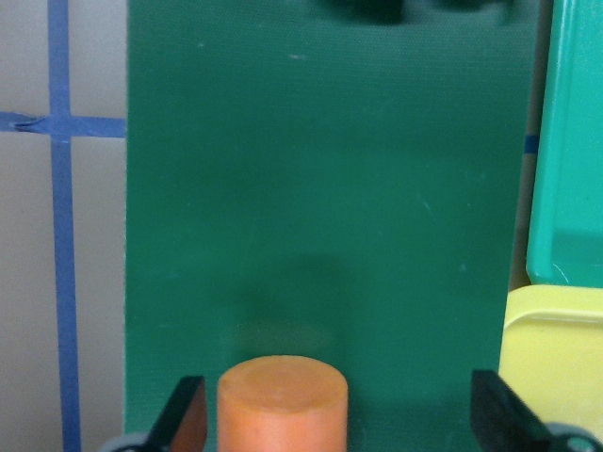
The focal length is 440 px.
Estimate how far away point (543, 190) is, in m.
0.216
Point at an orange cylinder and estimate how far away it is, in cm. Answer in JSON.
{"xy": [281, 404], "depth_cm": 14.3}
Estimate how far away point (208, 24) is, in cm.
15.5
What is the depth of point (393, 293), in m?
0.170
